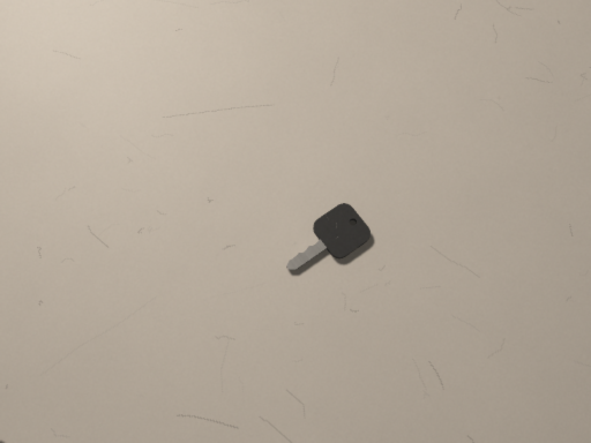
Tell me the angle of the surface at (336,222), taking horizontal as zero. about 0 degrees
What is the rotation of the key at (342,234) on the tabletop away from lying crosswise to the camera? about 36 degrees
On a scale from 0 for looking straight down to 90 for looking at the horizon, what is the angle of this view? about 20 degrees
